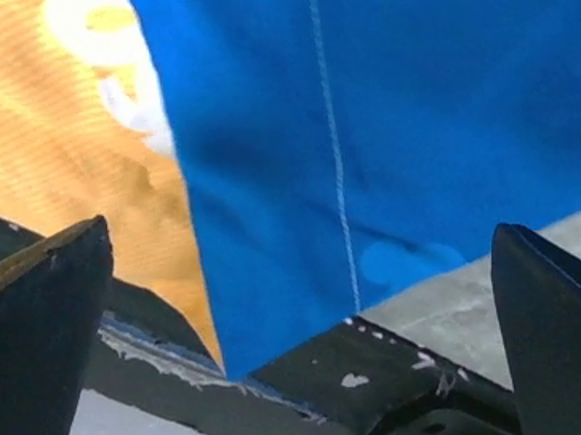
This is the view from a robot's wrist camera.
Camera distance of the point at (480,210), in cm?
Roughly 19.3 centimeters.
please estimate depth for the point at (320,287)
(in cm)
Roughly 20.3 centimeters.
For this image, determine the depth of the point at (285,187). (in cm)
Roughly 18.7 centimeters.
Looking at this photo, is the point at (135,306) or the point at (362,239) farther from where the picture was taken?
The point at (135,306).
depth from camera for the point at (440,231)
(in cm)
Roughly 19.8 centimeters.
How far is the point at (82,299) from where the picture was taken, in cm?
Roughly 13.9 centimeters.
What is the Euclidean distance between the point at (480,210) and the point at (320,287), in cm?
Roughly 5.1 centimeters.
